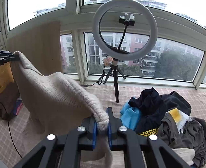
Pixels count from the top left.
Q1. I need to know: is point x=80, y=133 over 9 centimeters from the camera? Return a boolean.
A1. false

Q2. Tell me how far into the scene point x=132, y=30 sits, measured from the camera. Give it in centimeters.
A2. 41

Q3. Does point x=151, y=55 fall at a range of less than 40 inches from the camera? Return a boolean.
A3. true

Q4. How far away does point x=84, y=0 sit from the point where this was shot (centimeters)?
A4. 37

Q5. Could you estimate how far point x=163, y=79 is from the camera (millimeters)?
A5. 605

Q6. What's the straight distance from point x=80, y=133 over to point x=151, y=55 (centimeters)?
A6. 58

